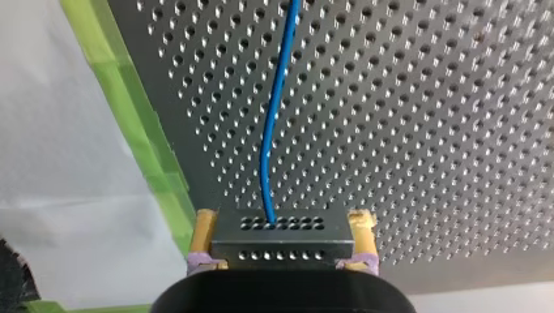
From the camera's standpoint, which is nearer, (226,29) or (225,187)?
(226,29)

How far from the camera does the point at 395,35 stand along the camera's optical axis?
0.314 metres

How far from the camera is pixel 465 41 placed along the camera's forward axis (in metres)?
0.309

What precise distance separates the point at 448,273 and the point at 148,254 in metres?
0.367

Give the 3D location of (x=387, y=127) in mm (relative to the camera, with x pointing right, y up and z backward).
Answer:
(99, 37, -359)

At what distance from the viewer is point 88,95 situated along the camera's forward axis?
371mm

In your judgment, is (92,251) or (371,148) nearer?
(371,148)

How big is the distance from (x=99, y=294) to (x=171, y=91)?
36.0 cm

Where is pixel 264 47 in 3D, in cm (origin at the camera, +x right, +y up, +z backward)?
(-1.2, 9.9, -32.6)

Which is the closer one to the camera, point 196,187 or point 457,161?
point 457,161

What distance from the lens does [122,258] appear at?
510 mm

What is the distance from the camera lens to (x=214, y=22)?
31.8 centimetres

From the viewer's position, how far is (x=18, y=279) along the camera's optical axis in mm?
564

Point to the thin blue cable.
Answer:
(271,118)

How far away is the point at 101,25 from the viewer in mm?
328

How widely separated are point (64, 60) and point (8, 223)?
0.947 feet

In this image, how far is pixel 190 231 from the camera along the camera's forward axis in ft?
1.519

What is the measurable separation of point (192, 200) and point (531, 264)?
15.24 inches
